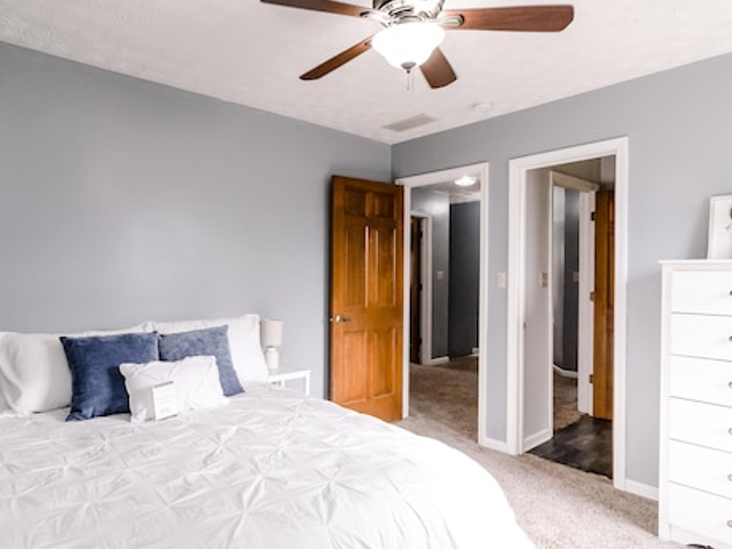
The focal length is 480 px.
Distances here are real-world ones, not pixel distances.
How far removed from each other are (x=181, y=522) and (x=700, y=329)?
247cm

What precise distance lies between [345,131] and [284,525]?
134 inches

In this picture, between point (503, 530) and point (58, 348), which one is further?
point (58, 348)

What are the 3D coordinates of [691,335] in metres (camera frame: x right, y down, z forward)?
(1.59, 0.30, 2.47)

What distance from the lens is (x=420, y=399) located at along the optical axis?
200 inches

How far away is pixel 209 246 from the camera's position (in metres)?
3.23

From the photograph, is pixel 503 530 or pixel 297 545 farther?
pixel 503 530

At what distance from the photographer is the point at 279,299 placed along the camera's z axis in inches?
143

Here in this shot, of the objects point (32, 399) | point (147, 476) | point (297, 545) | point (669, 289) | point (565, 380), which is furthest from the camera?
point (565, 380)

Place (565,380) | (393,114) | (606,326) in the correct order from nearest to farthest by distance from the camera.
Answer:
(393,114) → (606,326) → (565,380)

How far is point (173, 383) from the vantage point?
83.6 inches

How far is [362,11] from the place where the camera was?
1.65m

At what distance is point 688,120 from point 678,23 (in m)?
0.67

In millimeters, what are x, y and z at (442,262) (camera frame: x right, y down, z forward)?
(1140, -180, 7387)

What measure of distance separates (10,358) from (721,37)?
3.86 metres

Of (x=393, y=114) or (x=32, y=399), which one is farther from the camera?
(x=393, y=114)

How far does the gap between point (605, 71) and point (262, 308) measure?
2.68 metres

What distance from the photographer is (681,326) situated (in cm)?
250

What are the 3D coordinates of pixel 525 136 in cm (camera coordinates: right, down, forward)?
(113, -99, 355)

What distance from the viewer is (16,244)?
2.43 meters

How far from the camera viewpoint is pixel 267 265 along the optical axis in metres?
3.56

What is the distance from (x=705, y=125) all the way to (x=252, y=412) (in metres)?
2.88

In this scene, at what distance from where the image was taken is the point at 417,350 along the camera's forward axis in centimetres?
717
